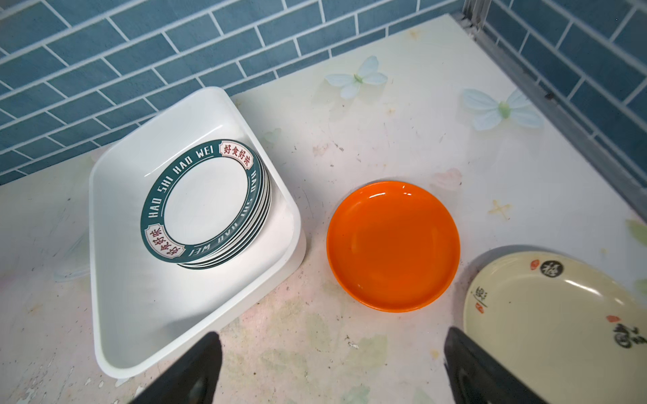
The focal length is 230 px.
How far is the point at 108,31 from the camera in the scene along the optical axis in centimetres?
38.8

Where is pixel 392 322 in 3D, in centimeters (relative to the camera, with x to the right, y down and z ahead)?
(6.9, 11.4, 25.1)

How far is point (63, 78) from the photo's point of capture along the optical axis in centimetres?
42.9

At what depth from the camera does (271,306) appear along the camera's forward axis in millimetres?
287

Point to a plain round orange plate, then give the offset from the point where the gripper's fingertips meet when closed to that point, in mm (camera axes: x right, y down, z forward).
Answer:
(392,244), offset (78, -12, 187)

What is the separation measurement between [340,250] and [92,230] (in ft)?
1.104

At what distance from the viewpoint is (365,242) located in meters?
0.288

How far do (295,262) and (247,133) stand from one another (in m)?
0.186

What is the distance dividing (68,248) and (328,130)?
507mm

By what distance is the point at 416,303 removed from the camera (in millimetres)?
240

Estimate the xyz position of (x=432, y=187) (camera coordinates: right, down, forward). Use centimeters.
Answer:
(13.9, -3.0, 30.7)

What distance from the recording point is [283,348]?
263 mm

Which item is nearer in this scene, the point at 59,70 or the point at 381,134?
the point at 381,134

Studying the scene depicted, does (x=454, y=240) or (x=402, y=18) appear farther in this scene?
(x=402, y=18)

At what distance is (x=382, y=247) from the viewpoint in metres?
0.282

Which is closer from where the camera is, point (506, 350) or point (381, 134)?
point (506, 350)

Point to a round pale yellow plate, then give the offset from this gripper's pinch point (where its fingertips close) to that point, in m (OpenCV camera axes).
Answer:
(546, 314), offset (0.215, 0.044, 0.129)

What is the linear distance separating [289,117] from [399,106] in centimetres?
19.7

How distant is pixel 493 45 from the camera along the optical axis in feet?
1.443
